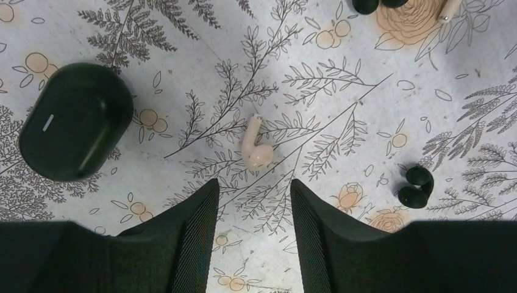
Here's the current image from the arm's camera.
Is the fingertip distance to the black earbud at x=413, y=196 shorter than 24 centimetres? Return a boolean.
true

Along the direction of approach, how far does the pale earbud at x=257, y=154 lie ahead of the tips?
0.016 metres

